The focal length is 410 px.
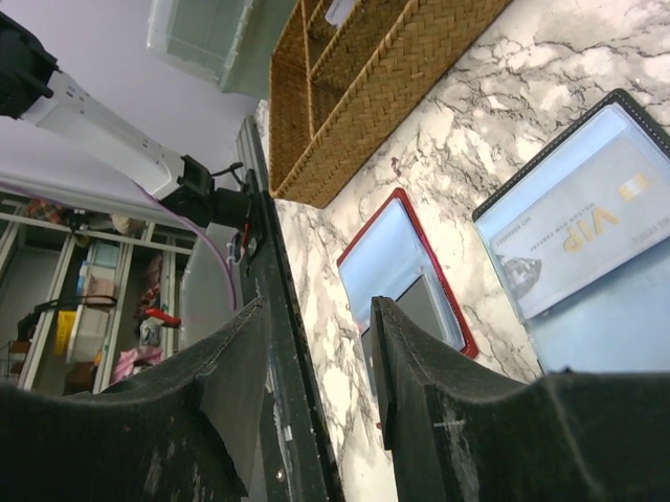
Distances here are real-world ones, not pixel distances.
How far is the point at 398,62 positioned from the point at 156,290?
296.8 cm

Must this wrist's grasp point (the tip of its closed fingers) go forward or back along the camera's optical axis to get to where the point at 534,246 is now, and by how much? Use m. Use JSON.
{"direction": "forward", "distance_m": 0.070}

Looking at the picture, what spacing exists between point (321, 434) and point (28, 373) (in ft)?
7.368

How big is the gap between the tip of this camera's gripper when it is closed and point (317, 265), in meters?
0.314

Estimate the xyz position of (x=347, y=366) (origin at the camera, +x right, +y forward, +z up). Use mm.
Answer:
(8, 375, -103)

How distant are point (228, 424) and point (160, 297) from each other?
2.991 metres

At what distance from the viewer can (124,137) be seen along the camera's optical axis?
54.2cm

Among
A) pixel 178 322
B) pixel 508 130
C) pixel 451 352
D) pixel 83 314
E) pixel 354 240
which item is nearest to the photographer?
pixel 451 352

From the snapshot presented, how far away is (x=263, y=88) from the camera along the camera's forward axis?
602 mm

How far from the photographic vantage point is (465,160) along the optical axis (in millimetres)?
292

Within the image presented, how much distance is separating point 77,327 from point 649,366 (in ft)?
8.462

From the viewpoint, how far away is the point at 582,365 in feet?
0.639

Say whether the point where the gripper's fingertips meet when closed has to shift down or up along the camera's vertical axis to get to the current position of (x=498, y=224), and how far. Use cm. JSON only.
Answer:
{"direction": "up", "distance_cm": 3.7}

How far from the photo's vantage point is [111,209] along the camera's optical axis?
924 millimetres

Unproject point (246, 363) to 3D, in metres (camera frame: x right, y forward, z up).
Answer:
(-0.025, 0.111, -0.030)

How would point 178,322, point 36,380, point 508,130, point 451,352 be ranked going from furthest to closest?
point 36,380 → point 178,322 → point 508,130 → point 451,352

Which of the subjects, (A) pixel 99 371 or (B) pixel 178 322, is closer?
(B) pixel 178 322

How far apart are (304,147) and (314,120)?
131 mm

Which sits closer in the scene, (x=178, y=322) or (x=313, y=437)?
(x=313, y=437)

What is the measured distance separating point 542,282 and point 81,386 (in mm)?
2594

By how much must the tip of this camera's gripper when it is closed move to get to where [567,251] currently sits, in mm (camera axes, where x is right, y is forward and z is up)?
(120, 54, 21)

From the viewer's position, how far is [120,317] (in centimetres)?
241.9

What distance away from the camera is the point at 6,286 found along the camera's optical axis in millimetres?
2403

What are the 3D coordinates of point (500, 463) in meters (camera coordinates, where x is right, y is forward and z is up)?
(0.018, 0.044, -0.023)

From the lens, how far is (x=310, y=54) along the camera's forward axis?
430mm

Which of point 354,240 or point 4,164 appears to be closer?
point 354,240

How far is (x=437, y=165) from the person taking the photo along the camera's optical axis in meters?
0.317
